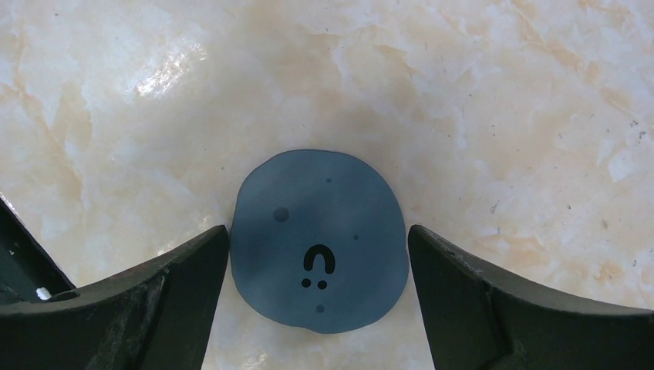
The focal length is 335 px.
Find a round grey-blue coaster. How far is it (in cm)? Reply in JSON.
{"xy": [324, 193], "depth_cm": 14.7}
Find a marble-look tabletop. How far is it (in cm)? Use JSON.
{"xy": [502, 93], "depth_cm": 16.2}
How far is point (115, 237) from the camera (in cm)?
14.8
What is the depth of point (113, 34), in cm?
14.5
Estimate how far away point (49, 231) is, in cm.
14.5
